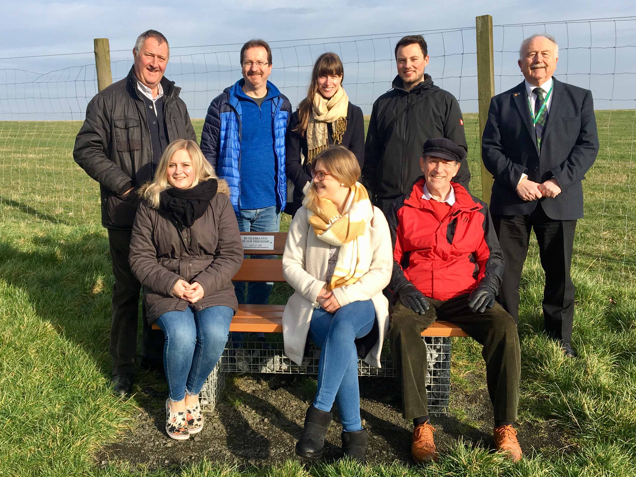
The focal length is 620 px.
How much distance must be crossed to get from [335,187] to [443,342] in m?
1.18

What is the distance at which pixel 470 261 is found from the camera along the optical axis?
3887 mm

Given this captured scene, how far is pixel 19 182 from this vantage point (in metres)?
13.6

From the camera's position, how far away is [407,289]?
12.1 ft

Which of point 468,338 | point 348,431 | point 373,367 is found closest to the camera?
point 348,431

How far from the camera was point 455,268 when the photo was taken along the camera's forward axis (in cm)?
384

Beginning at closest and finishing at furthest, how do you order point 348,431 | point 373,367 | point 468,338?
point 348,431 → point 373,367 → point 468,338

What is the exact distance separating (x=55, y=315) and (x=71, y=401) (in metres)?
1.43

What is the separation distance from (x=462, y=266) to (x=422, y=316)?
44 centimetres

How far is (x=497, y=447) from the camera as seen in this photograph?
3369 millimetres

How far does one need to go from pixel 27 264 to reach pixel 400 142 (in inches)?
156

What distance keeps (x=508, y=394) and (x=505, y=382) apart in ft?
0.20

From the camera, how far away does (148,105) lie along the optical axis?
4115 millimetres

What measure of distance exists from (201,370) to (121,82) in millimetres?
1995

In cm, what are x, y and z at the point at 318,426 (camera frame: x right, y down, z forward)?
(0, 97, 322)

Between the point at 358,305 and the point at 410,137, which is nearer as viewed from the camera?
the point at 358,305

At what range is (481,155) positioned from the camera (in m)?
4.44

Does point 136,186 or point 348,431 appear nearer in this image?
point 348,431

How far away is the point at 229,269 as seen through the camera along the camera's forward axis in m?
3.87

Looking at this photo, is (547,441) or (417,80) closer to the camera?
(547,441)

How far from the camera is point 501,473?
3.07m

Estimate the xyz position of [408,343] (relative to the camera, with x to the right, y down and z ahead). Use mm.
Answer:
(498, 577, 3445)

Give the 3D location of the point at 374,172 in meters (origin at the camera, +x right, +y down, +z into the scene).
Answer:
(0.43, -0.50, 4.72)
